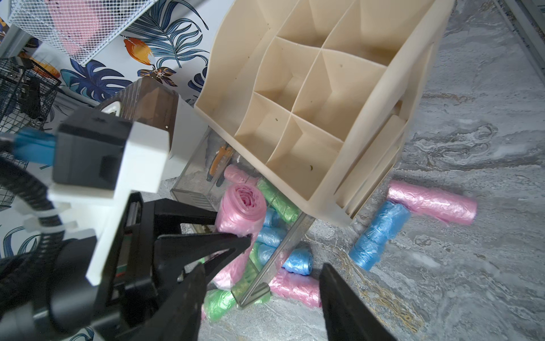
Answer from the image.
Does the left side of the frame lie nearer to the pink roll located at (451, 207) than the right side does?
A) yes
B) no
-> B
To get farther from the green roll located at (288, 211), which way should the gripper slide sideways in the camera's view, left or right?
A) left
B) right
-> A
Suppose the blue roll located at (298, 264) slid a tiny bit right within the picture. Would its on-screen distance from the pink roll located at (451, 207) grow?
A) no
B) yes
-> A
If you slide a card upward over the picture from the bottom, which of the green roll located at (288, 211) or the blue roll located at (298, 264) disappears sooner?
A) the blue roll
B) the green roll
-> A
